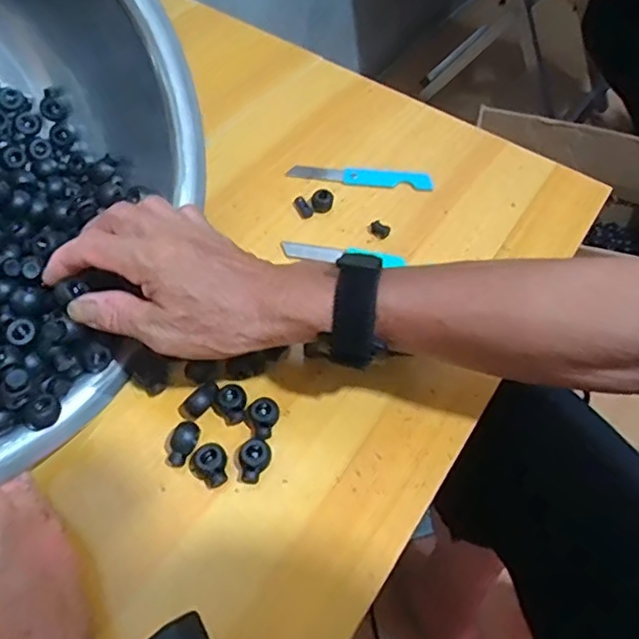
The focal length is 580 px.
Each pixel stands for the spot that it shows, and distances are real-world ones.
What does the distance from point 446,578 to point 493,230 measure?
41.3 centimetres

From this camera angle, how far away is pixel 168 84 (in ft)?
1.222

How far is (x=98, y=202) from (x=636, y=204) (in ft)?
3.001

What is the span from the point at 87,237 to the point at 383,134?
0.896 feet

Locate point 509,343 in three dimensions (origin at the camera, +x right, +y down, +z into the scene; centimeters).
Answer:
(8.9, 1.0, 27.5)

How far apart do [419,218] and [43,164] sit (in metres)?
0.272

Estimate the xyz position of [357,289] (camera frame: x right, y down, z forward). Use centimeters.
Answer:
(1.9, -1.6, 29.2)

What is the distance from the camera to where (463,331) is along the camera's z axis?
280 mm

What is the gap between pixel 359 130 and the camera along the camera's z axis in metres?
0.494

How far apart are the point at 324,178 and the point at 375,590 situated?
0.289 metres

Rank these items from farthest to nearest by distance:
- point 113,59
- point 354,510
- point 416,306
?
point 113,59 > point 354,510 > point 416,306

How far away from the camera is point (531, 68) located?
105.2 centimetres

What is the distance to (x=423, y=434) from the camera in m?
0.354

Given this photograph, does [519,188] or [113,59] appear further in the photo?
[519,188]

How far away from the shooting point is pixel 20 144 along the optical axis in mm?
387

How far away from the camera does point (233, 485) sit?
341 mm

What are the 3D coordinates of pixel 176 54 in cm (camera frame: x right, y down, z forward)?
(-9.4, -17.4, 36.4)

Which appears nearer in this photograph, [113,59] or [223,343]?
[223,343]

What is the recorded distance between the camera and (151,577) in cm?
31.3

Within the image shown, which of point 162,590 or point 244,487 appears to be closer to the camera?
point 162,590

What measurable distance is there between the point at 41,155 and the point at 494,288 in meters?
0.315

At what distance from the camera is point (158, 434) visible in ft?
1.177

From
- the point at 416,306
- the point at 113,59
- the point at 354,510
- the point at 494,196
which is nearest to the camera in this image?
the point at 416,306
